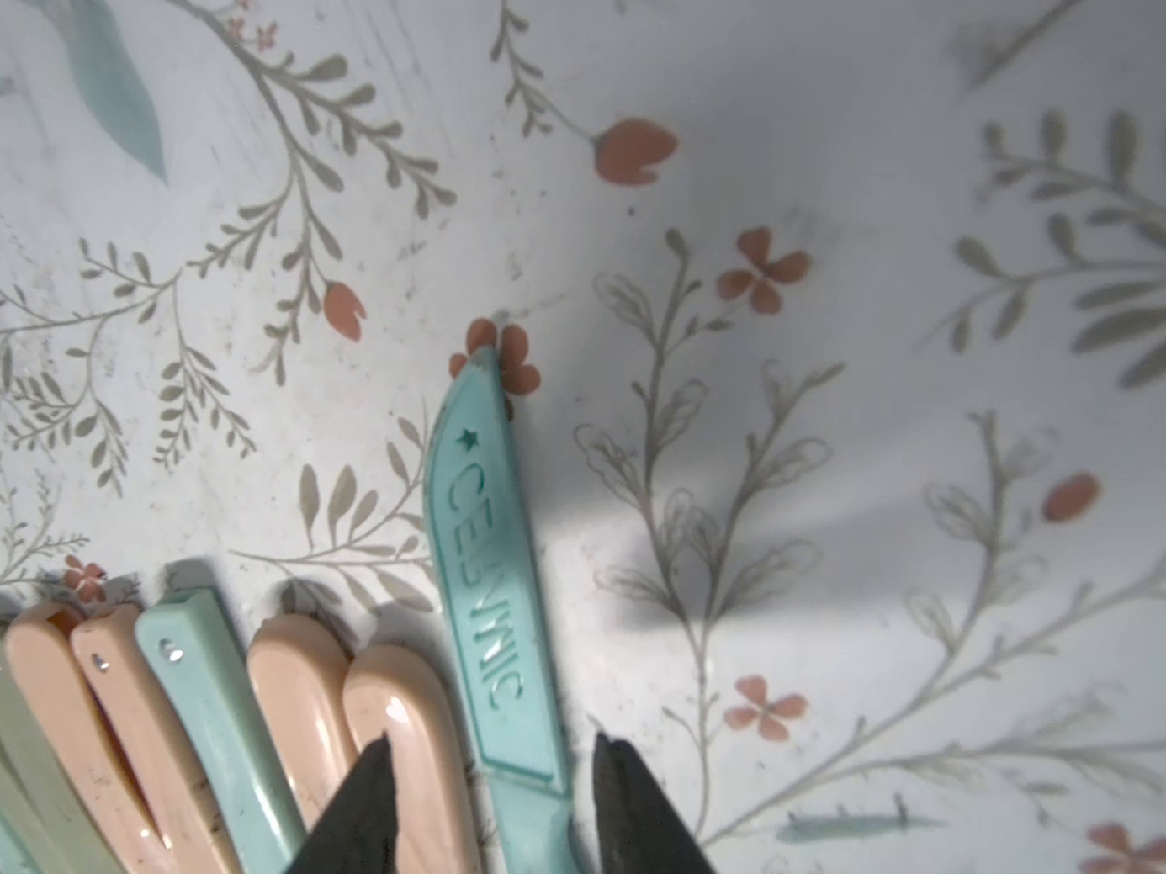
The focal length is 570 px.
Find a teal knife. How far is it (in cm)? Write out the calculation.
Location: (490, 586)
Edge pixels: (458, 672), (550, 655)
Apparent span = √((550 − 458)² + (672 − 655)²) = 94 px
True span ≈ 2.0 cm
Depth = focal length × true span ÷ apparent span = 570 × 2.0 ÷ 94 = 12.1 cm
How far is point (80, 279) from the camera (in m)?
0.125
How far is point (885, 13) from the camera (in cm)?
7.5
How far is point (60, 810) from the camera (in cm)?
17.1
